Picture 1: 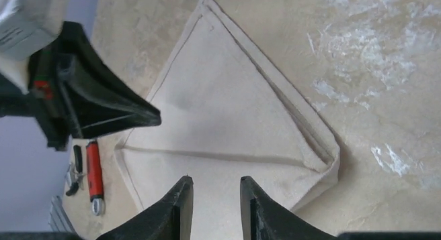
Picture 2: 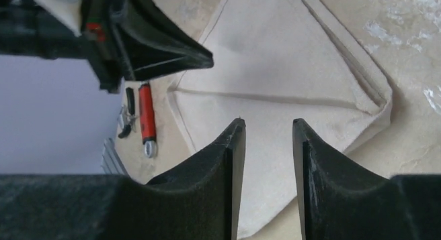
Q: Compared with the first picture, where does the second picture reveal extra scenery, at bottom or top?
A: Bottom.
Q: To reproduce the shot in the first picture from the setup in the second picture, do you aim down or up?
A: Up.
